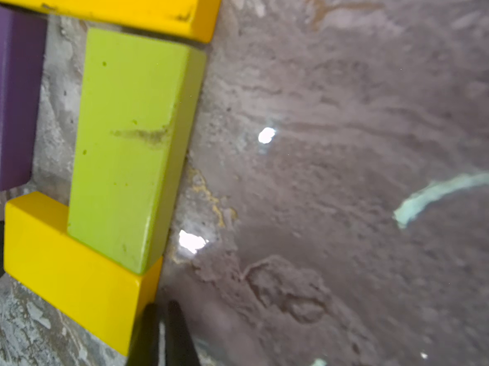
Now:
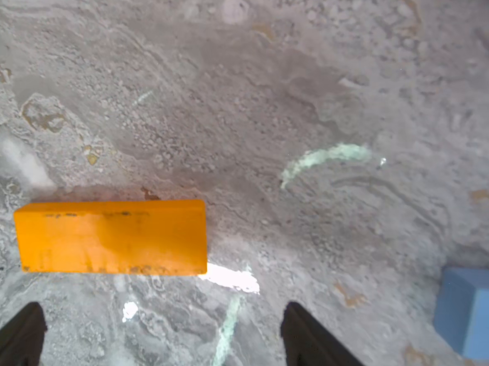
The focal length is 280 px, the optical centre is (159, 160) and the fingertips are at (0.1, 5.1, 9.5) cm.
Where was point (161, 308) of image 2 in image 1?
out of view
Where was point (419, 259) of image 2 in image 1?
out of view
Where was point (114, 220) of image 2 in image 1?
out of view
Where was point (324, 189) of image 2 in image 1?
out of view
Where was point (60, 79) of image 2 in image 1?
[333, 248]
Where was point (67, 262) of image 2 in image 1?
out of view
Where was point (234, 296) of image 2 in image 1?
out of view
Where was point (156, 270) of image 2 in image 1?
out of view
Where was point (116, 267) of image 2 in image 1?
out of view
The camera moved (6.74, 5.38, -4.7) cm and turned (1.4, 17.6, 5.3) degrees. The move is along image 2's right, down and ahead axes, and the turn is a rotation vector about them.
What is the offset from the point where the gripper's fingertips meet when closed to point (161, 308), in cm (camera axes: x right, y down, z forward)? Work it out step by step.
Same point in image 1: out of view, so can't triangulate
Depth ~ 14.1 cm
Right of the camera ~ 0.1 cm
Down from the camera ~ 7.0 cm
Offset = (right, down, depth) - fingertips = (0.1, 7.0, 14.1) - (0.1, 5.1, 9.5) = (0.0, 1.9, 4.6) cm
Is that point where the fingertips would close? no
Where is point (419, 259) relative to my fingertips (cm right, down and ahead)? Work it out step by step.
Same point in image 1: out of view, so can't triangulate
Depth ~ 11.8 cm
Right of the camera ~ 11.0 cm
Down from the camera ~ 3.9 cm
Offset = (right, down, depth) - fingertips = (11.0, 3.9, 11.8) - (0.1, 5.1, 9.5) = (10.9, -1.2, 2.3) cm
Is that point where the fingertips would close? no
